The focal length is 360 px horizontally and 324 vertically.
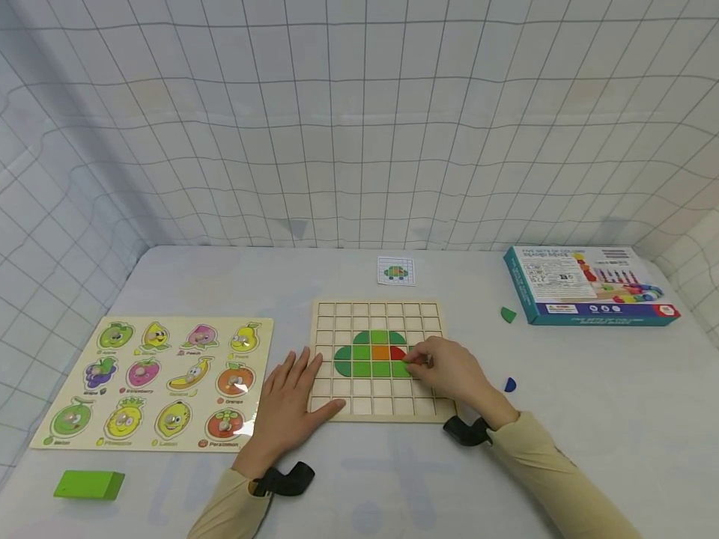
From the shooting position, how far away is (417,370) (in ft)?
1.672

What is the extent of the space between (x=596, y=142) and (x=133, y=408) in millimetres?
788

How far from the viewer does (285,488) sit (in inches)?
16.41

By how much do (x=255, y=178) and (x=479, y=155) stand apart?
351mm

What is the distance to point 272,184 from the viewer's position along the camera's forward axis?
586mm

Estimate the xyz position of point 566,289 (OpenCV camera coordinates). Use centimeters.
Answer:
(34.9, 3.8, 62.0)

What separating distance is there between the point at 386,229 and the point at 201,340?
387 mm

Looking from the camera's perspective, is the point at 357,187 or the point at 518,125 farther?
the point at 357,187

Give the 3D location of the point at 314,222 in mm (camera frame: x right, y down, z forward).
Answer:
(-84, -96, 663)

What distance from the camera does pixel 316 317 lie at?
605 millimetres

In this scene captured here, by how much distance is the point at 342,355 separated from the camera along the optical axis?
0.557 metres

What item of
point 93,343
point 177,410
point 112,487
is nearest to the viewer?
point 112,487

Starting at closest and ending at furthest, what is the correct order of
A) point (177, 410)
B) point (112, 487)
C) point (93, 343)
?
point (112, 487), point (177, 410), point (93, 343)

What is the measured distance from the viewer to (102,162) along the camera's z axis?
21.44 inches

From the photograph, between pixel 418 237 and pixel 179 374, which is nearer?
pixel 179 374

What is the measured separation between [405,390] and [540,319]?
258 mm

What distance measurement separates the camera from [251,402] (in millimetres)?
505

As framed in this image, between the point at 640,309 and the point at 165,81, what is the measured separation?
0.794 m

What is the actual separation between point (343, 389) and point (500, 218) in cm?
42.7

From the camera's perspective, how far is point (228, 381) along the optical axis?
52.3cm

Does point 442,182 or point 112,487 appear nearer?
point 112,487

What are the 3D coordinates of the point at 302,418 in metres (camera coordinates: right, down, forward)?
(-0.075, 0.217, 0.467)

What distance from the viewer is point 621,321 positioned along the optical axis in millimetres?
595
